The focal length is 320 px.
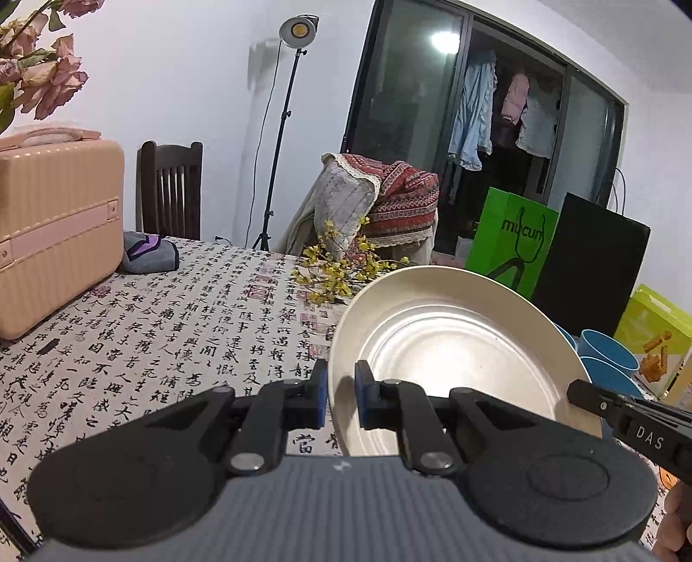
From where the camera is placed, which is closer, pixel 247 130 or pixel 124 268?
pixel 124 268

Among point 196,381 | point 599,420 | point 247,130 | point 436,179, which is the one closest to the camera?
point 599,420

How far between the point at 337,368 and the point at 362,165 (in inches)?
47.55

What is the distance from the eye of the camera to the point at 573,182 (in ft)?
6.87

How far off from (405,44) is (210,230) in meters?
1.74

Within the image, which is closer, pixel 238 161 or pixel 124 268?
pixel 124 268

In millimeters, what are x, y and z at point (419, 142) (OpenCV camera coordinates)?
(513, -976, 1984)

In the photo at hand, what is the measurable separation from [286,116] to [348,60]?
0.56 meters

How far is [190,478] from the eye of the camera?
49 mm

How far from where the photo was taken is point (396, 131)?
6.393ft

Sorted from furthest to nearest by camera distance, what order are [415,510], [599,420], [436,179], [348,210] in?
[436,179] > [348,210] > [599,420] > [415,510]

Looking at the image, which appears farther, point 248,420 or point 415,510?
point 248,420

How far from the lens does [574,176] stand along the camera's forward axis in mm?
2075

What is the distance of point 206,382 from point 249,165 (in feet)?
5.69

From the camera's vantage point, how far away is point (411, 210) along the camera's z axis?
46.76 inches

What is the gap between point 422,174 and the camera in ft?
4.15

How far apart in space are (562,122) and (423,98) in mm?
1206

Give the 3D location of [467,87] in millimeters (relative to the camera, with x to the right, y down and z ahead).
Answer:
(1092, -1756, 2294)

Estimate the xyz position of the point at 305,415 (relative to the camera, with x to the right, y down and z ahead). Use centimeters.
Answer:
(-1.2, 4.0, 9.5)

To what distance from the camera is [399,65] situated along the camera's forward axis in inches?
69.02

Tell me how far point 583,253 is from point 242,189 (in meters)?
1.76

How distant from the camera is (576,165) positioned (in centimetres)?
203.9

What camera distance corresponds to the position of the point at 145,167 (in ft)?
2.37
